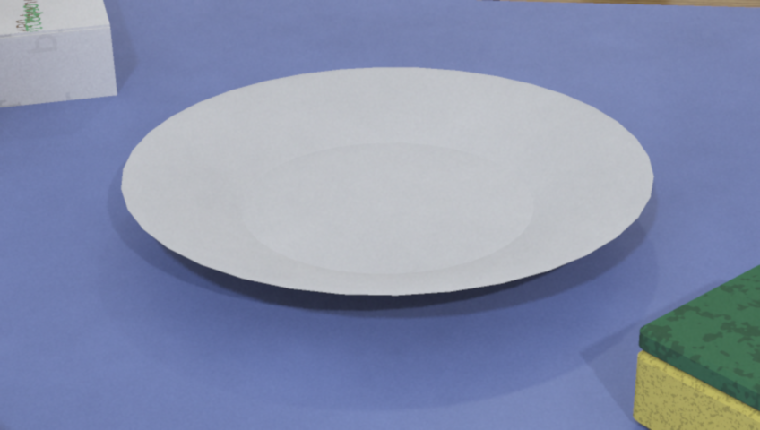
From the camera's viewpoint, is the spot at pixel (723, 86) closer in than the plate near (387, 181)? (yes/no)
Answer:
No
Give the depth of the spot at pixel (726, 206) relative to the camera.
Answer:
46 cm
Measure the spot at pixel (83, 224) to the plate near (387, 181), straight line.
Answer:
10 cm
Please compare the spot at pixel (686, 62) and the spot at pixel (83, 224) and say which is nearer to the camera.
Answer:
The spot at pixel (83, 224)
Quick one: depth of the spot at pixel (130, 145)?
Answer:
51 cm
